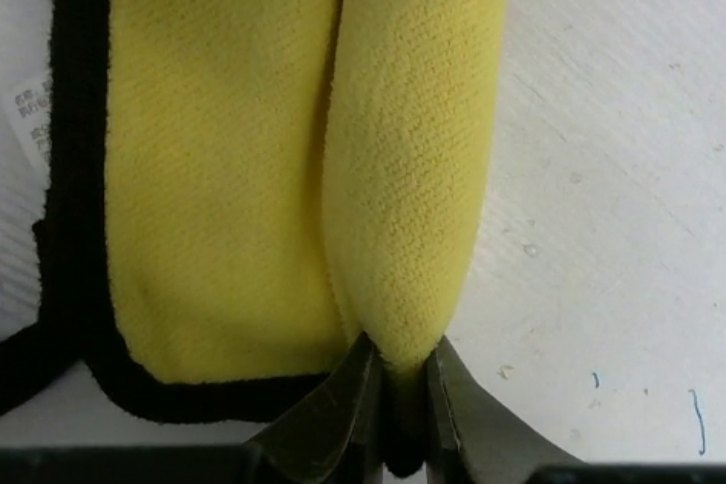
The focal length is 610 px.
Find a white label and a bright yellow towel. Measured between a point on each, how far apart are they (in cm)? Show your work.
White label: pixel (28, 101), depth ≈ 13.1 cm
Bright yellow towel: pixel (304, 45), depth ≈ 13.2 cm
Offset in the image plane ≈ 6.2 cm
Depth offset = 13.2 - 13.1 = 0.1 cm
Distance = sqrt(offset in the image plane^2 + depth offset^2) = sqrt(6.2^2 + 0.1^2) = 6.2 cm
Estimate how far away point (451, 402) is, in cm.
10.0
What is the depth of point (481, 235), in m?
0.169
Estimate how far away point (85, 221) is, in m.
0.134
